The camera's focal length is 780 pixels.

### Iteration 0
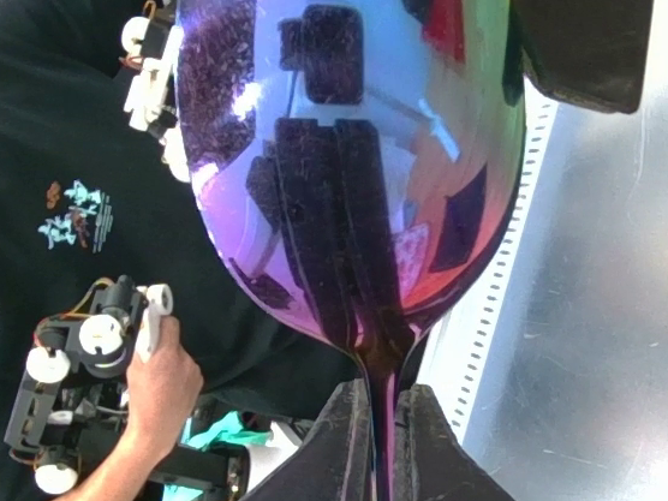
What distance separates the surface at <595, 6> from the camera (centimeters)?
9.5 cm.
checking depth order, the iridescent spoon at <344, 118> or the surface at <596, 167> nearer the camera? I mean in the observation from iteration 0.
The iridescent spoon at <344, 118>.

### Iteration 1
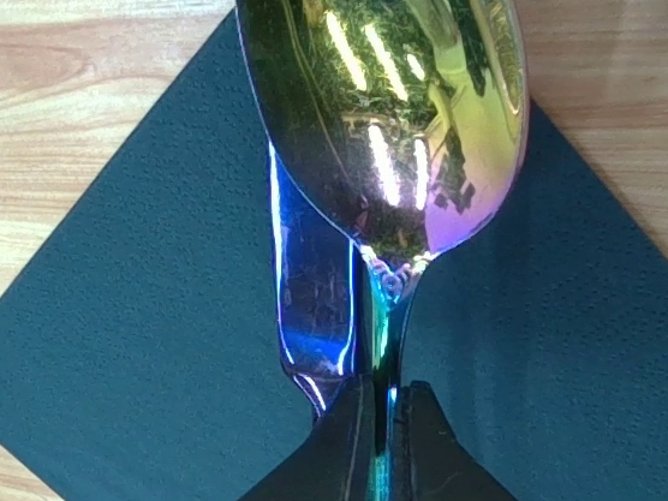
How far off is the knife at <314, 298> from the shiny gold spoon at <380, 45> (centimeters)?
7.5 cm.
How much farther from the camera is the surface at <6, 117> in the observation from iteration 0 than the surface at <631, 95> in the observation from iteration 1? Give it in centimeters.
78.4 cm.
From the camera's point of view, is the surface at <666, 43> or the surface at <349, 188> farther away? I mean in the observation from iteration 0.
The surface at <666, 43>.

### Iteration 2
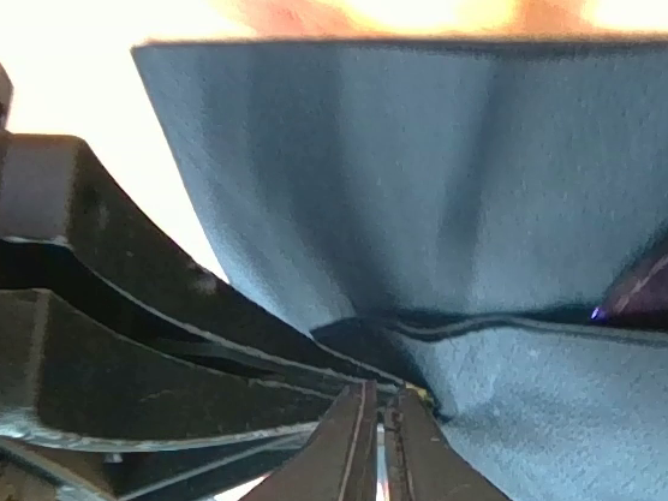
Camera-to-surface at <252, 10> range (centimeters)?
17.7 cm.
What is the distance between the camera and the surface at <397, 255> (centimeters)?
18.5 cm.

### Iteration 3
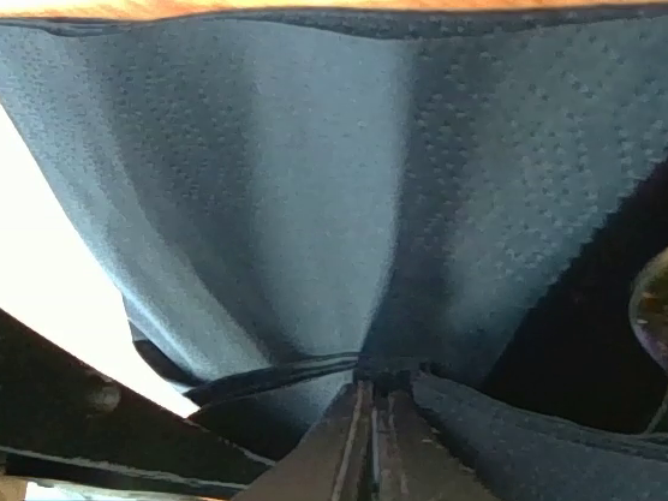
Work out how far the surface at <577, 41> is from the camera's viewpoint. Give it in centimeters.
8.0 cm.
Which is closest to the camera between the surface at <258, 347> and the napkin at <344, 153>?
The napkin at <344, 153>.
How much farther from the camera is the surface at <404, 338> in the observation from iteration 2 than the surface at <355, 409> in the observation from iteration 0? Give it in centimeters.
6.5 cm.
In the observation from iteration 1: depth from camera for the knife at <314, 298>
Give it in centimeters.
16.6 cm.
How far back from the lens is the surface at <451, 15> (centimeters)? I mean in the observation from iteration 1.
9.9 cm.
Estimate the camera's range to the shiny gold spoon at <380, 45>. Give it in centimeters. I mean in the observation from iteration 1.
10.2 cm.
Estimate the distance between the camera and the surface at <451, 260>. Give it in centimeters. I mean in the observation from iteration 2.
17.3 cm.
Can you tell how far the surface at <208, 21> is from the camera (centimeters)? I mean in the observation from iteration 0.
10.1 cm.
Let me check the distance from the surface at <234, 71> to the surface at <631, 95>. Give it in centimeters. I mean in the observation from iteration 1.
7.3 cm.
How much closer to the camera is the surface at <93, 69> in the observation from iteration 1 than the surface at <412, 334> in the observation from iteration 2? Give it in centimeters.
2.5 cm.
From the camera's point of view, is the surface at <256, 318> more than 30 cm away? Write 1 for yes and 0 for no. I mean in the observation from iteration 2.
0
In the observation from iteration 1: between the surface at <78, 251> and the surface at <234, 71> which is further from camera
The surface at <78, 251>.
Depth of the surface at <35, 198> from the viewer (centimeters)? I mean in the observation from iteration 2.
12.6 cm.
